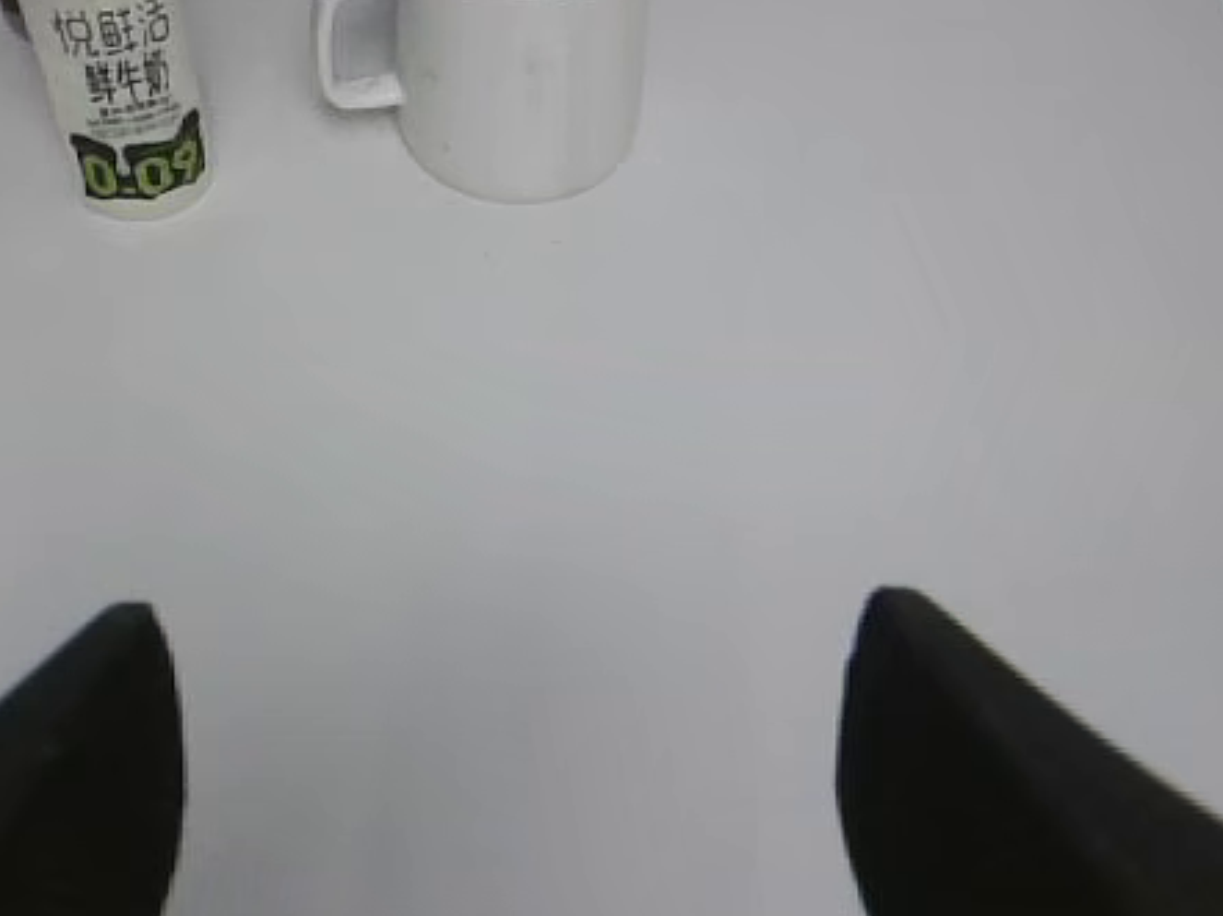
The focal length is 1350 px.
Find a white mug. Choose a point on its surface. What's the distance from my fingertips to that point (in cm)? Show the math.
Where the fingertips would meet: at (521, 707), depth ≈ 12.1 cm
White mug: at (488, 114), depth ≈ 45.8 cm
Forward = object depth - fingertip depth = 45.8 - 12.1 = 33.7 cm
Right of the fingertips ≈ -1.4 cm
Down from the fingertips ≈ -12.9 cm
Distance = sqrt(forward^2 + right^2 + down^2) = sqrt(33.7^2 + (-1.4)^2 + (-12.9)^2) = 36.1 cm
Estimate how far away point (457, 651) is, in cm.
37.5
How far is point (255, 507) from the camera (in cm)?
39.9
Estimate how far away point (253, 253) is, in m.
0.460
